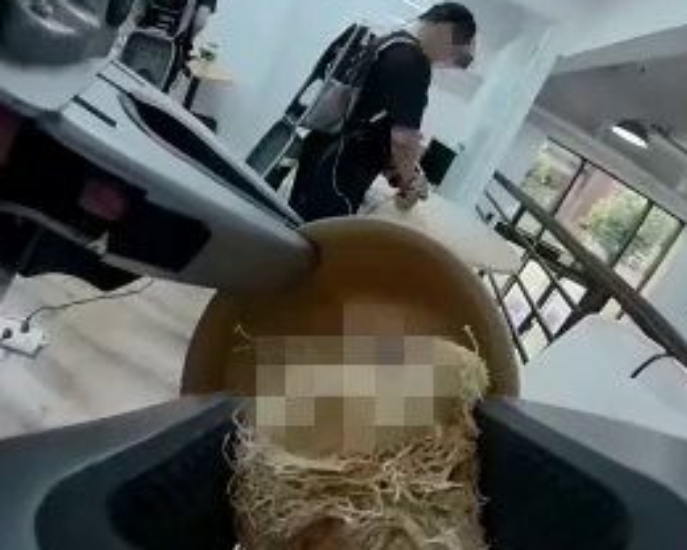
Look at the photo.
### Camera distance of the spot at pixel (297, 35) (centimetres)? Round it. Write numbers in words.
three hundred ten centimetres

### Camera distance of the spot at pixel (646, 286) (centimetres)? Round it. Write numbers in words.
six hundred forty-seven centimetres

### Camera distance of the spot at pixel (638, 239) (centimetres)? Round it. Write numbers in words.
six hundred thirty-one centimetres

### Camera distance of the spot at pixel (463, 146) (centimetres)? Round it. Write numbers in words.
three hundred eighty-two centimetres

